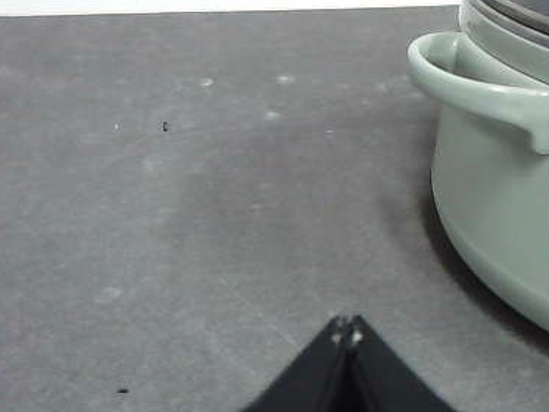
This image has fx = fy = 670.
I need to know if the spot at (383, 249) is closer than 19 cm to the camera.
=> no
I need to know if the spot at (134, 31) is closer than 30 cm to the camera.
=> no
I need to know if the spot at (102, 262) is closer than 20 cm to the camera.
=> no
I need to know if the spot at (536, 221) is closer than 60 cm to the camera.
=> yes
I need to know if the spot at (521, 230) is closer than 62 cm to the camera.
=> yes
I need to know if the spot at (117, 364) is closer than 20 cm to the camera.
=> no
